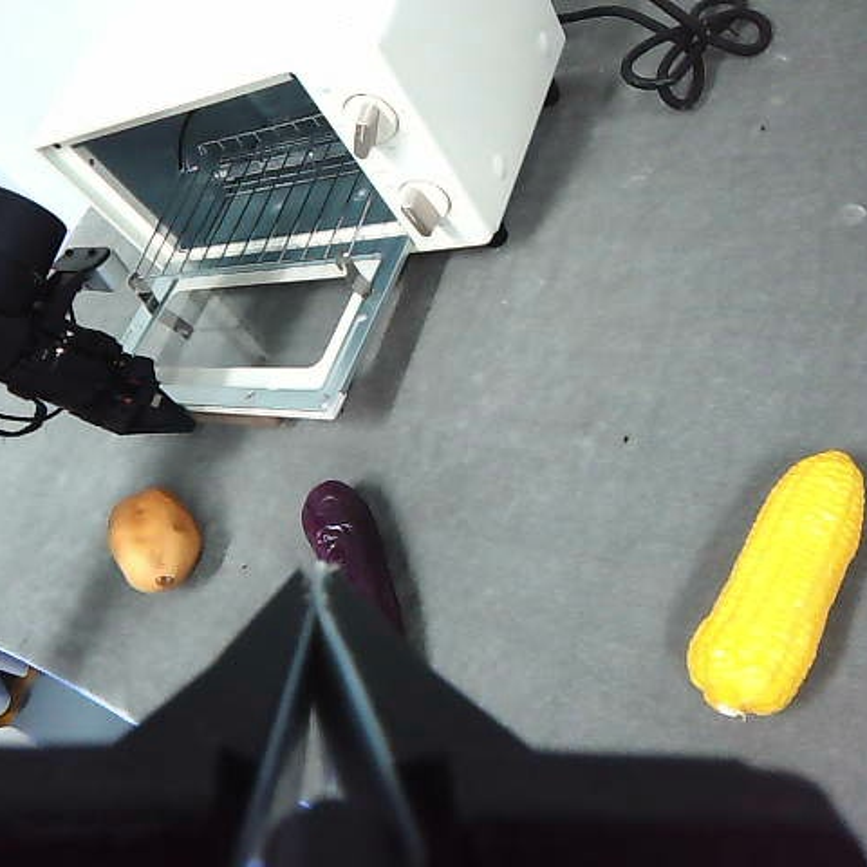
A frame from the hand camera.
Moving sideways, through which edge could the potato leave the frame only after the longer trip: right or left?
right
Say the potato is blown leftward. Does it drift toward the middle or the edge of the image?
the edge
